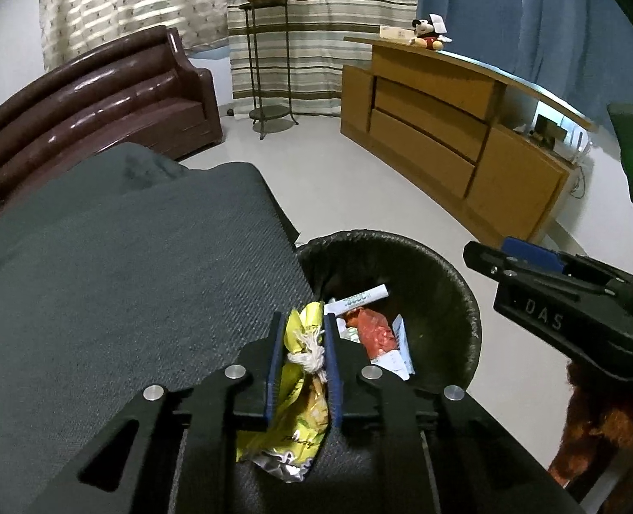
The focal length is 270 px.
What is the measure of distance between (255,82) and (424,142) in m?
1.345

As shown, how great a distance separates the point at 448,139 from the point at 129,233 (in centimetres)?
111.8

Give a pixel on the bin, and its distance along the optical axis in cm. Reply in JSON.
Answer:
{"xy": [457, 288], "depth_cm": 27.8}

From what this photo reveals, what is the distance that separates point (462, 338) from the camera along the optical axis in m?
0.248

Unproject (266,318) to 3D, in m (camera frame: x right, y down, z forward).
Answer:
(-0.026, 0.032, 0.137)

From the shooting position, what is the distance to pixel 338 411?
0.065 m

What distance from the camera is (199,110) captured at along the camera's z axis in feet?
4.357

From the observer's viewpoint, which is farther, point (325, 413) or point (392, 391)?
point (325, 413)

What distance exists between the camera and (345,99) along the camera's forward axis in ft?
4.583

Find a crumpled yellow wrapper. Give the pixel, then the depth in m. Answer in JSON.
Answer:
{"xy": [301, 392], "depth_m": 0.099}

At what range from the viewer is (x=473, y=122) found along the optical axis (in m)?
0.769

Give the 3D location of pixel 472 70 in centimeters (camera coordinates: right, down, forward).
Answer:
(54.3, -63.6, 63.3)

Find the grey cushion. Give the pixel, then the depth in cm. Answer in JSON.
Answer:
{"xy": [123, 279], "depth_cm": 15.0}

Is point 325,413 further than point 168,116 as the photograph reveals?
No

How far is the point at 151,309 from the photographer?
13.7 centimetres

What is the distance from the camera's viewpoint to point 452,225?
3.495ft

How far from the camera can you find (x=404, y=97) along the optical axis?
1.017 meters

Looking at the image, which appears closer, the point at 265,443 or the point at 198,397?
the point at 198,397

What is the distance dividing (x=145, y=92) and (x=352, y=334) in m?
1.966

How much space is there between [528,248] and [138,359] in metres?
0.262
